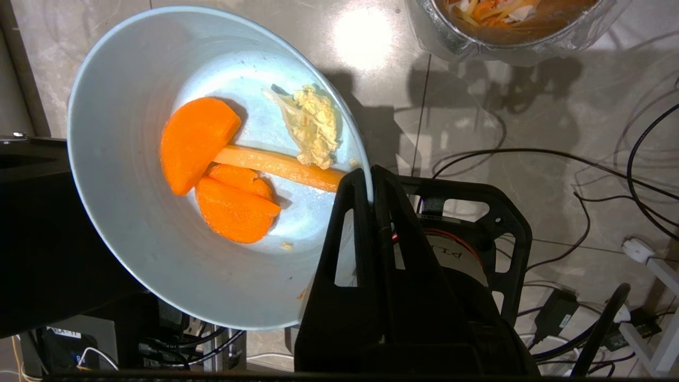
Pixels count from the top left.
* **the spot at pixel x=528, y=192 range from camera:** 72.8 cm.
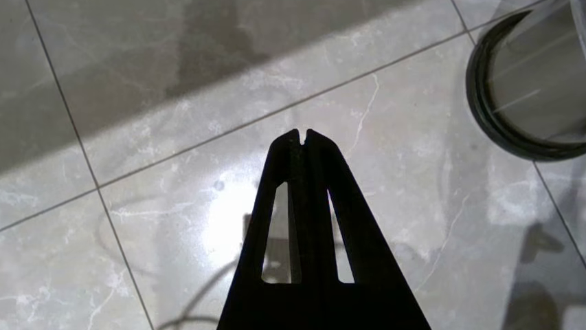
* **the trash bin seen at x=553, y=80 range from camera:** 54.0 cm.
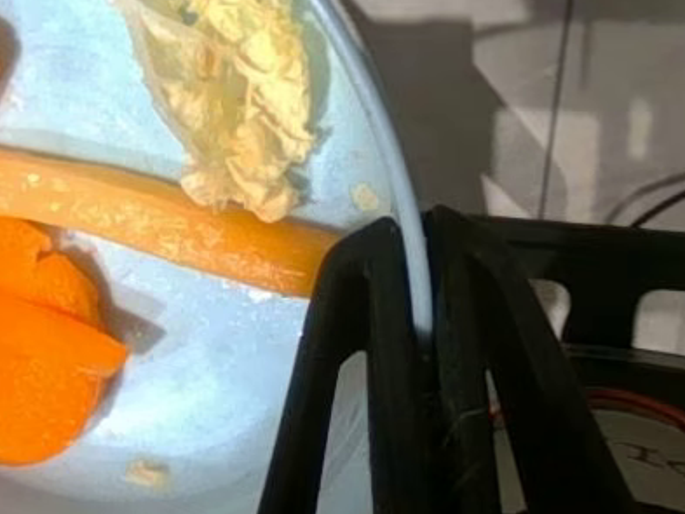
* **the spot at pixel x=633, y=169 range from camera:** 73.8 cm.
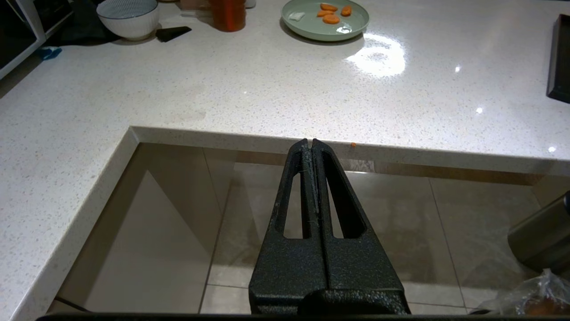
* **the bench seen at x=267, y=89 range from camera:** 51.7 cm.
